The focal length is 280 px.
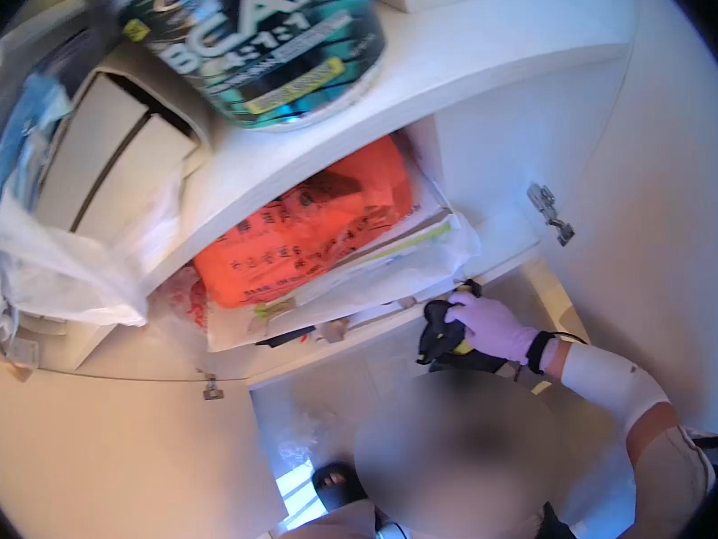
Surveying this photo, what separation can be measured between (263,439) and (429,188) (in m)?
0.684

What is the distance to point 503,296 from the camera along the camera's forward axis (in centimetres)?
57.8

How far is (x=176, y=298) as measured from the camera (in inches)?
15.73

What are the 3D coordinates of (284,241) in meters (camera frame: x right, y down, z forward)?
(-0.085, -0.032, 0.309)

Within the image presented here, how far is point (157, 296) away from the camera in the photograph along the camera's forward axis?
387 millimetres

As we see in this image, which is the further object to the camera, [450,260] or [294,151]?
[450,260]

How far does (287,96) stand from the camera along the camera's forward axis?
91 millimetres

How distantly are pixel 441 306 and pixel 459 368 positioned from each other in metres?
0.166

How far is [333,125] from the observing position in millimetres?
116

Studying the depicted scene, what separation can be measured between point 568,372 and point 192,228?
44.8 centimetres

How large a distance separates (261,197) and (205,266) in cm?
28.3

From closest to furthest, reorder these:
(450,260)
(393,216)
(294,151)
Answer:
(294,151)
(393,216)
(450,260)

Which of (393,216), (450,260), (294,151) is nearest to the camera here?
(294,151)

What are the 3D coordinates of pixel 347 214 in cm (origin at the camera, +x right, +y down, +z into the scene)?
(-1.3, -6.3, 31.0)

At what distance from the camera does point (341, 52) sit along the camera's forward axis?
8.3cm

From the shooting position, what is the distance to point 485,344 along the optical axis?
1.339ft

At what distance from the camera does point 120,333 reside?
1.175 feet

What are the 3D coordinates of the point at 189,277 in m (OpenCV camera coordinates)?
(-0.294, 0.013, 0.414)

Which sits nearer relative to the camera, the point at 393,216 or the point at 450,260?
the point at 393,216

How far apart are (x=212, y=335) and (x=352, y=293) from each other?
27.7cm

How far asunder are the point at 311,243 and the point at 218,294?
179 millimetres

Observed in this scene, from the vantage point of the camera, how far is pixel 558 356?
1.017 ft
